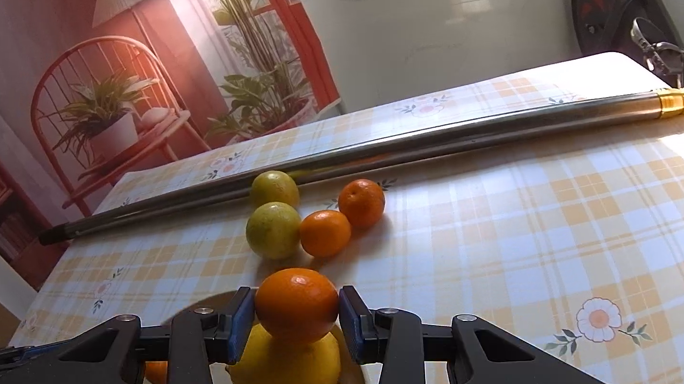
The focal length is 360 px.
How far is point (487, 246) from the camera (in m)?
0.227
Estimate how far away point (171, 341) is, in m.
0.080
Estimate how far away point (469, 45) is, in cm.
117.4
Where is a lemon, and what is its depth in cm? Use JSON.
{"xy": [271, 366], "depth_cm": 17.1}
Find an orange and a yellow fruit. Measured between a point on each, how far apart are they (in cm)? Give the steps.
Orange: at (295, 303), depth ≈ 12.8 cm
Yellow fruit: at (274, 223), depth ≈ 28.1 cm
Offset in the image plane ≈ 3.0 cm
Depth offset = 28.1 - 12.8 = 15.3 cm
Distance = √(offset in the image plane² + depth offset²) = √(3.0² + 15.3²) = 15.6 cm
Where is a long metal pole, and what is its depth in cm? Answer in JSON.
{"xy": [543, 122], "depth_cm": 26.0}
